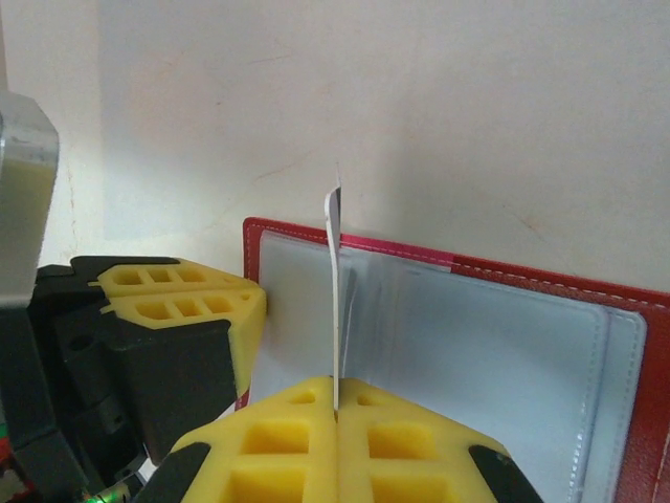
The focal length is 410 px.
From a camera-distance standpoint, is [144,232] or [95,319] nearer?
[95,319]

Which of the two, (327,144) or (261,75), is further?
(261,75)

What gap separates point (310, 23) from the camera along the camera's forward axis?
150mm

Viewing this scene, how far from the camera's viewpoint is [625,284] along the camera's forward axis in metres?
0.095

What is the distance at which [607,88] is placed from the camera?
0.305 feet

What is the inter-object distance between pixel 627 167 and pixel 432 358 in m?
0.074

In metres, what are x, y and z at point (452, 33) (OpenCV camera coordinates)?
(0.034, -0.062, 0.115)

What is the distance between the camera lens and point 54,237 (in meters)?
0.408

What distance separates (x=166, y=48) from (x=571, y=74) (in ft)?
0.664

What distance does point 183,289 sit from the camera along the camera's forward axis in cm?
15.3

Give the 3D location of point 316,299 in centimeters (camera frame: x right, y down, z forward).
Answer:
(-0.6, 1.9, 16.2)

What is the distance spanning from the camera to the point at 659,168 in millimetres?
88

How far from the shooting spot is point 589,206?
9.8 centimetres

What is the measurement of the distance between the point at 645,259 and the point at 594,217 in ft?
0.046

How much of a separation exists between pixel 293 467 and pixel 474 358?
78 millimetres

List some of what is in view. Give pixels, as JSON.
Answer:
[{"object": "credit card", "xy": [333, 284]}]

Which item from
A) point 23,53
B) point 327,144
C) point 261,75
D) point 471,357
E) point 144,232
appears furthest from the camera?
point 23,53

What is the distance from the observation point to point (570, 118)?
0.099 m
